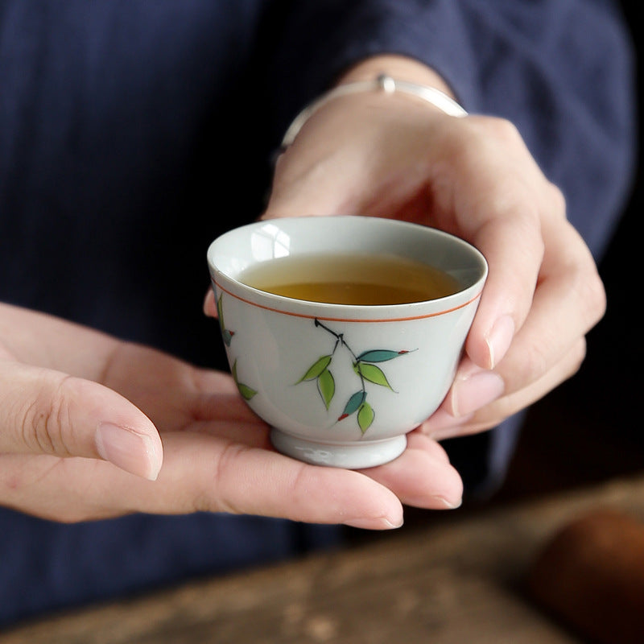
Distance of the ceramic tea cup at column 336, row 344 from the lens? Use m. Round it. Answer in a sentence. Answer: The depth is 0.27 m.
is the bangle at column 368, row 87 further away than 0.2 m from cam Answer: Yes.
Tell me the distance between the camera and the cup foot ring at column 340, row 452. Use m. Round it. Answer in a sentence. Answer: It's about 0.30 m away.
